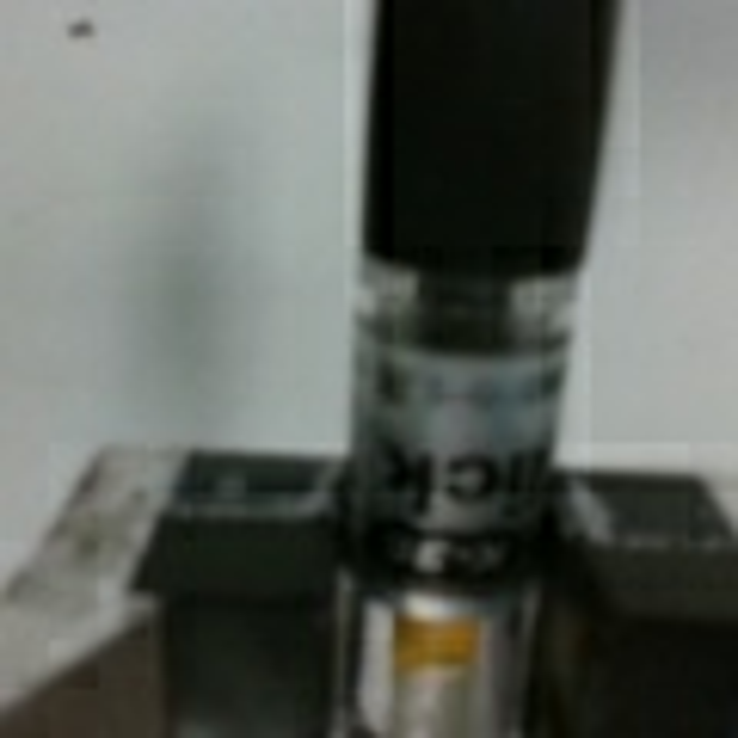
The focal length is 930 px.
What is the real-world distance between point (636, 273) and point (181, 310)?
72 millimetres

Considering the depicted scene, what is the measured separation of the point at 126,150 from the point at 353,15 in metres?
0.039

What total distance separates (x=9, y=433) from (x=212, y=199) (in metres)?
0.058

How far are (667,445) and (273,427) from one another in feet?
0.222

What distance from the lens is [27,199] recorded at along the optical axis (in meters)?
0.142

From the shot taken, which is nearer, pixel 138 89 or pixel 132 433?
pixel 138 89

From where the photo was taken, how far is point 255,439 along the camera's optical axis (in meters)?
0.162

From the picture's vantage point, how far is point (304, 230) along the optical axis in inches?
5.61

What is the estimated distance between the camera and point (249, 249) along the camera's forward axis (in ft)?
0.474

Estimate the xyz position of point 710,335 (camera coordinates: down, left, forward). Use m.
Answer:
(-0.010, -0.050, 0.151)

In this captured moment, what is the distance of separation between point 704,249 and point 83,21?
3.76 inches

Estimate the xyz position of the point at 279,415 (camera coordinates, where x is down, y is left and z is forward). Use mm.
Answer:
(3, 20, 159)

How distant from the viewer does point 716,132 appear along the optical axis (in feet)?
0.446

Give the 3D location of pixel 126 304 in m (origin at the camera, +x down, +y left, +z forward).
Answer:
(-0.015, 0.044, 0.150)

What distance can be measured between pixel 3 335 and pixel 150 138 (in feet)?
0.142

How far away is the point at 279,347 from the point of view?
0.153 m

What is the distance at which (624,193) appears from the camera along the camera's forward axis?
5.52 inches

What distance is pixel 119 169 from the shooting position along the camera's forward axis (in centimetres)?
13.9

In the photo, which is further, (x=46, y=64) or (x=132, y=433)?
(x=132, y=433)

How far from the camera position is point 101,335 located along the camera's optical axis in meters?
0.153
